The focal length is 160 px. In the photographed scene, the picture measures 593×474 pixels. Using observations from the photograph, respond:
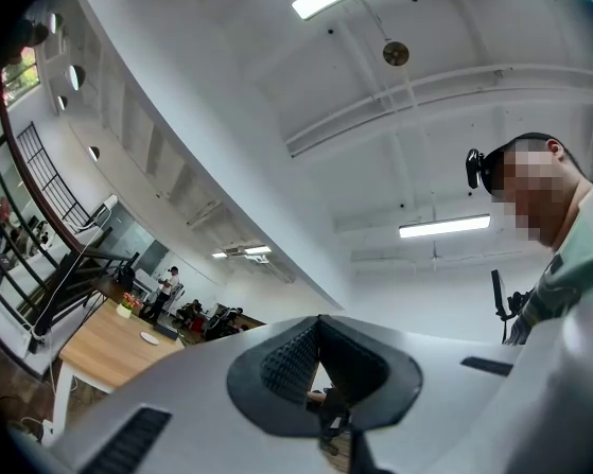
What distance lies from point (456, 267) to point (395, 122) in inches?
112.23

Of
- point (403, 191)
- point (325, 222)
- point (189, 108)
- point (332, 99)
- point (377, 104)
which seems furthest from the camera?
point (325, 222)

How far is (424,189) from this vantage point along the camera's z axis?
1.875 m

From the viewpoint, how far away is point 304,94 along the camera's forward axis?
1720mm

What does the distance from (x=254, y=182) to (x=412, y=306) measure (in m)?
3.270

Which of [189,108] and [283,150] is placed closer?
[189,108]

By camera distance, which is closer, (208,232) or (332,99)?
(332,99)

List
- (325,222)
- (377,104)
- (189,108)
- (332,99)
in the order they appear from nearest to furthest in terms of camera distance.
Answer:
(189,108) < (377,104) < (332,99) < (325,222)

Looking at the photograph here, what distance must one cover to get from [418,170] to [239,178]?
2.300 meters

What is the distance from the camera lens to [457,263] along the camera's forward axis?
83.03 inches

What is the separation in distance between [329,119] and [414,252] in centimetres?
274.3

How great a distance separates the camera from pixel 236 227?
4.793 meters

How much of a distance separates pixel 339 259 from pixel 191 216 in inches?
228.83

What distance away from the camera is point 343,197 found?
262.8cm

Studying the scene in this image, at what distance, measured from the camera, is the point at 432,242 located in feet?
7.546

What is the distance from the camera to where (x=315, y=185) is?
2659 millimetres

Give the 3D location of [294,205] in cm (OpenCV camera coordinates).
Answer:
(-3.4, -45.4, 226.5)

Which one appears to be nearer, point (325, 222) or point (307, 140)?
point (307, 140)

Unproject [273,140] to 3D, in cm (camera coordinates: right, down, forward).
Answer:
(-35.2, -136.4, 207.4)

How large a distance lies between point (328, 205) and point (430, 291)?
2532 millimetres

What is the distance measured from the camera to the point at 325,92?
63.42 inches

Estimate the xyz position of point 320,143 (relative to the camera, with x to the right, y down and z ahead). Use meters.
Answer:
(0.312, -1.276, 1.981)

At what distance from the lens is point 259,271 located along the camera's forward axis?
19.776 feet
